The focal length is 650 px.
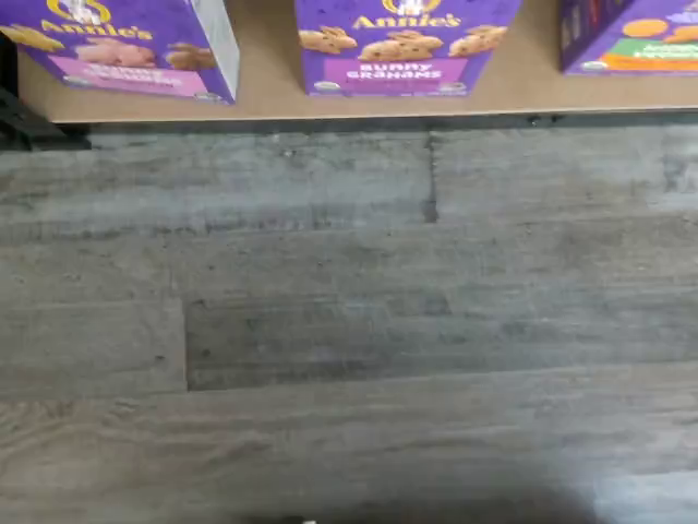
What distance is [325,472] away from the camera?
23.59 inches

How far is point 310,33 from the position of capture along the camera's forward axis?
433 mm

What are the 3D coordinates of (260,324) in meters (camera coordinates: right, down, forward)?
(-0.091, 0.047, 0.609)

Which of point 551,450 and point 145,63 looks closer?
point 145,63

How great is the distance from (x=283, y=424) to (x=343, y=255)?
164 mm

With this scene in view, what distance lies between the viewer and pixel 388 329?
24.12 inches

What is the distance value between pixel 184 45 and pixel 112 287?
26.9 centimetres

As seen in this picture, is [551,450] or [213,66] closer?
[213,66]

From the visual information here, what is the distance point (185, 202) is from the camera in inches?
24.28

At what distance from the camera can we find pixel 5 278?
0.605 meters

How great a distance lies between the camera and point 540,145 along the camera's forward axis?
0.635 m

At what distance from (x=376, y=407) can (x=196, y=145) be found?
0.297 m

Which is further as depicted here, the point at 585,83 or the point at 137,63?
the point at 585,83

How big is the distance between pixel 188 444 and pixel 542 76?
450 mm

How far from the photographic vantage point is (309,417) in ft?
1.978

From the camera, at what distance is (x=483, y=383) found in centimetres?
61.1

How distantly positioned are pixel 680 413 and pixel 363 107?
0.404m

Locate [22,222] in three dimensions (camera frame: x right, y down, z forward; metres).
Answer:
(-0.309, -0.048, 0.610)

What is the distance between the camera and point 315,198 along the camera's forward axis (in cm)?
62.1

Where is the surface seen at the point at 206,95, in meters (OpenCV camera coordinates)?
(-0.121, -0.143, 0.529)

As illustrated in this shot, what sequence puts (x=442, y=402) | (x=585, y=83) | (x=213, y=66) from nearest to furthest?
(x=213, y=66)
(x=585, y=83)
(x=442, y=402)

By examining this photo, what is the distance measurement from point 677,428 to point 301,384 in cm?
35.2

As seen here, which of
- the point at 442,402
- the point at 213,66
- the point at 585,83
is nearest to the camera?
the point at 213,66
